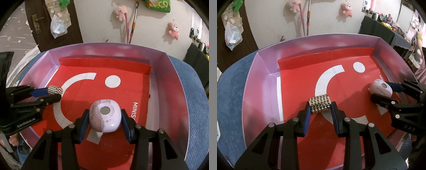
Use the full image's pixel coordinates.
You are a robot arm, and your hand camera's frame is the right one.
The image puts the spot at 261,33 at a depth of 777 millimetres.
From the lens, the pink-walled box at 260,78 is about 113 millimetres away.
Seen from the camera, the lilac case at 380,88 lies at a depth of 120 millimetres.
The distance between the camera and the small studded silver cylinder at 319,104 comes out to 109 millimetres.
The 3D distance between the spot at 326,87 and the spot at 363,107 comes to 80 millimetres.
The distance between the camera and the spot at 370,85 comes out to 139 millimetres.
Of the pair the spot at 363,107 and the spot at 276,70, the one farther out is the spot at 276,70.
The spot at 340,29 sits 1114 millimetres from the camera.
